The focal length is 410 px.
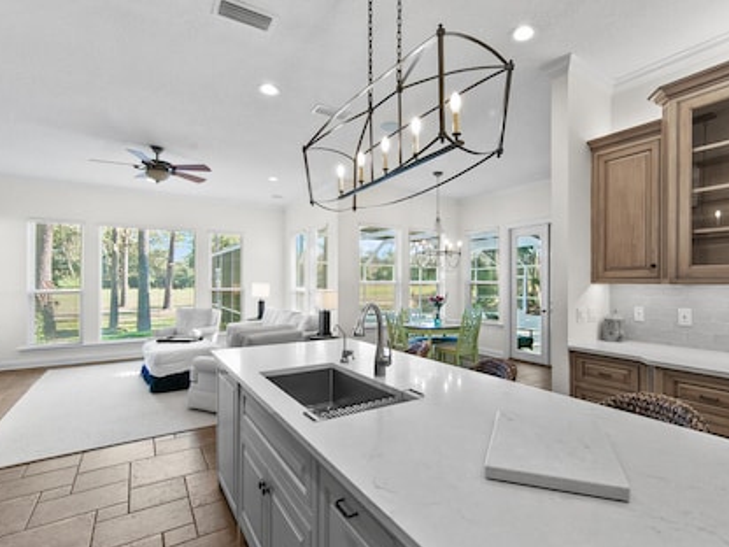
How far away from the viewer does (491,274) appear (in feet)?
23.0

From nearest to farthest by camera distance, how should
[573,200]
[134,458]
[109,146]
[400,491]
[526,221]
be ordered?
[400,491]
[573,200]
[134,458]
[109,146]
[526,221]

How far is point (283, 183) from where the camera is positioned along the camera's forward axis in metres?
6.56

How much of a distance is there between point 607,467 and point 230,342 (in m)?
3.69

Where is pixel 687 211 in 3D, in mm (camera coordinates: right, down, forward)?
(1975, -376, 2271)

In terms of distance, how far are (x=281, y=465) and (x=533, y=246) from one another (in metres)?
5.77

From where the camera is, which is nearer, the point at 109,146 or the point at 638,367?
the point at 638,367

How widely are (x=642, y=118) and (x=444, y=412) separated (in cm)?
281

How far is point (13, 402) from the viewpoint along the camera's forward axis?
16.0ft

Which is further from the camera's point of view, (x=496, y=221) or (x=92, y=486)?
(x=496, y=221)

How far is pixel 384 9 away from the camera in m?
2.37

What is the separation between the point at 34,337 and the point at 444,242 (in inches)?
262

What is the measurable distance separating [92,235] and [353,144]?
4940 millimetres

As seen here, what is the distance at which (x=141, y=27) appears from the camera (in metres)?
2.72

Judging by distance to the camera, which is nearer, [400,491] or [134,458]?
[400,491]

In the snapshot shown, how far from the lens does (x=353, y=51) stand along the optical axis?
2834 mm

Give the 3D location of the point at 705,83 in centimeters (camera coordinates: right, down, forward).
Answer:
(201, -111, 221)

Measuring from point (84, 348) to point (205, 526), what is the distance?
230 inches

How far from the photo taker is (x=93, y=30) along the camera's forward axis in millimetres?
2789

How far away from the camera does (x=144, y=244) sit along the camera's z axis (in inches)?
296

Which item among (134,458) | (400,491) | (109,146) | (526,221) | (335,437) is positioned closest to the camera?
(400,491)

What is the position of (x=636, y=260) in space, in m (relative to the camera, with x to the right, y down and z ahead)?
(1.82, -0.08, 2.51)

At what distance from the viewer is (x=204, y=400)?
429 centimetres
